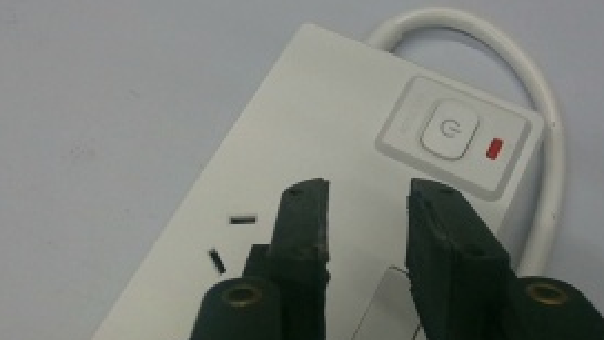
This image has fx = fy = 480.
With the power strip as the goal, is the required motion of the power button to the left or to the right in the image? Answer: Left
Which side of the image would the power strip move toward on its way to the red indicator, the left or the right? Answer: Right
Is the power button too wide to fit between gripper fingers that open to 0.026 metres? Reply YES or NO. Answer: NO
